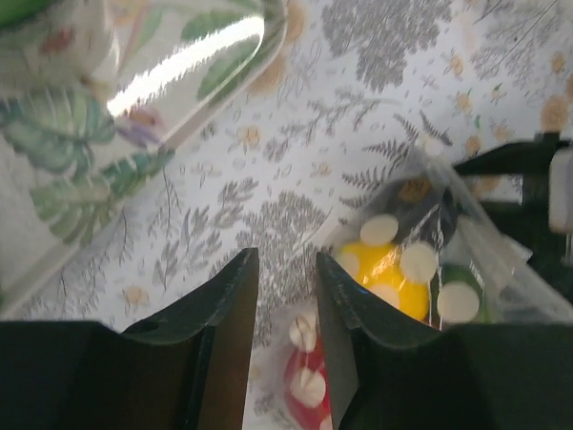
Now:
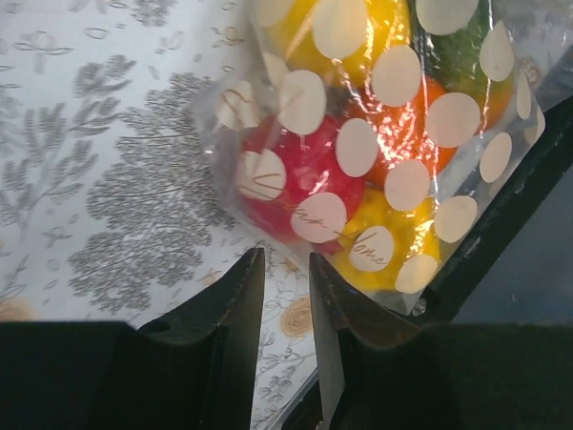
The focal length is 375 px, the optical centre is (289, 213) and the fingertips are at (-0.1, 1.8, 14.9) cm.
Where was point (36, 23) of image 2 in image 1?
[205, 157]
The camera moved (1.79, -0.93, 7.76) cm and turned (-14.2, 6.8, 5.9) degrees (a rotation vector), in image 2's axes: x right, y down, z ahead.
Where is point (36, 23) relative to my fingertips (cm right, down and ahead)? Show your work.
Match in image 1: (205, 157)
Lens distortion: small
With the camera's turn undone = (205, 157) rotated by (14.2, -6.8, -5.9) degrees = (138, 65)
Parallax in x = 138 − 36 = 102 px
Pixels from centre = 138 − 289 = -151 px
Depth = (focal length × move right − pixels from centre × move ahead) / parallax = (375 × 1.79 − (-151) × 7.76) / 102 = (671.25 − (-1171.76)) / 102 = 1843.01 / 102 = 18.1 cm
Right of the camera ≈ -12.4 cm
Down from the camera ≈ -9.4 cm
Offset = (right, down, depth) − fingertips = (-12.4, -9.4, 18.1) − (-0.1, 1.8, 14.9) = (-12.3, -11.2, 3.2) cm
Between the fingers? no
